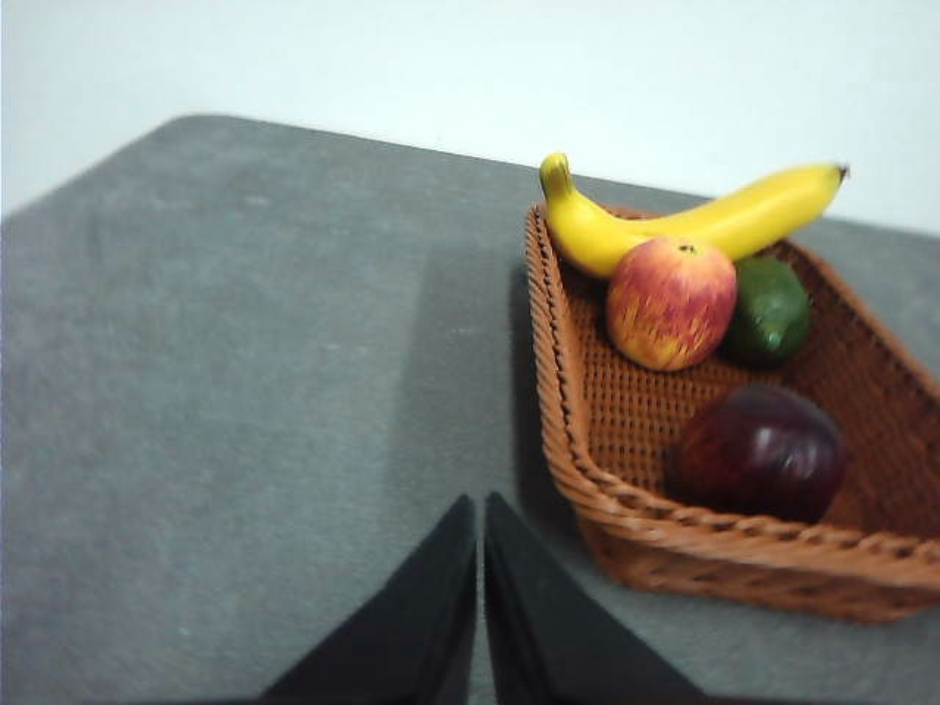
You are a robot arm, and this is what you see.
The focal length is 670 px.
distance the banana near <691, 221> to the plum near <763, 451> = 21 centimetres
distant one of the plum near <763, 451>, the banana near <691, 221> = the banana
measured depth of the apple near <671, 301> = 35 centimetres
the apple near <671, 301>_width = 7 centimetres
